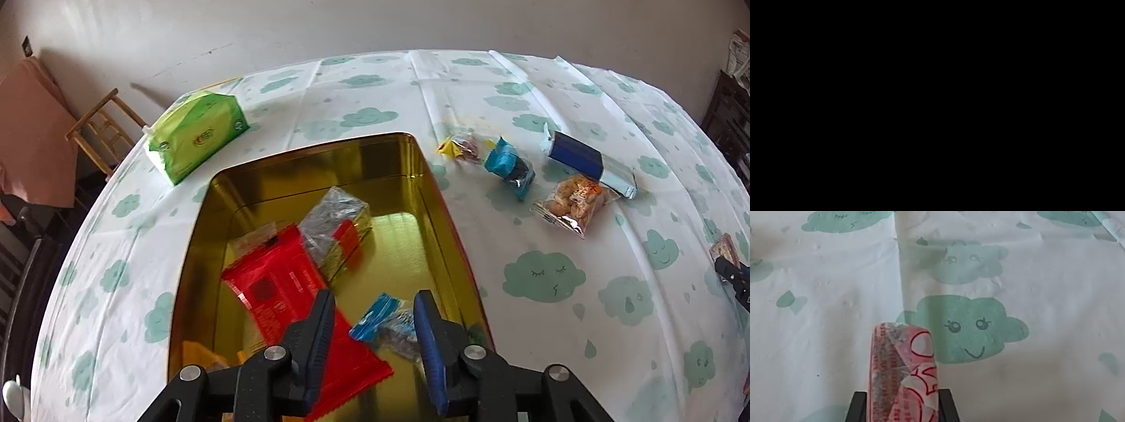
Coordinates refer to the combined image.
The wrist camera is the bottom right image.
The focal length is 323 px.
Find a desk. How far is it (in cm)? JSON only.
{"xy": [1064, 279], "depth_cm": 17.8}
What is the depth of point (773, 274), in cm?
19.6
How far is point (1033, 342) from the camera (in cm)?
14.8
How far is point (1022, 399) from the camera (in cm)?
12.8
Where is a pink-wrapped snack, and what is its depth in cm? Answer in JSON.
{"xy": [904, 389], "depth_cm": 10.2}
